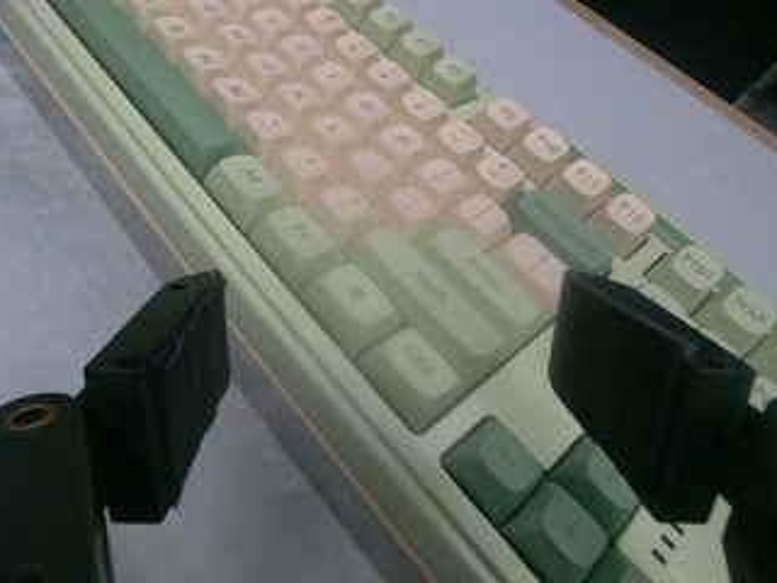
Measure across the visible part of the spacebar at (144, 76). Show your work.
Physical size: about 1.7 cm
Edges: (126, 93), (164, 60)
Size in pixels = sqrt((164 - 126)^2 + (93 - 60)^2) = 50 px
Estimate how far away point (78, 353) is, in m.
0.135
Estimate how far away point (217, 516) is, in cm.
12.1
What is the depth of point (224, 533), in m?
0.120
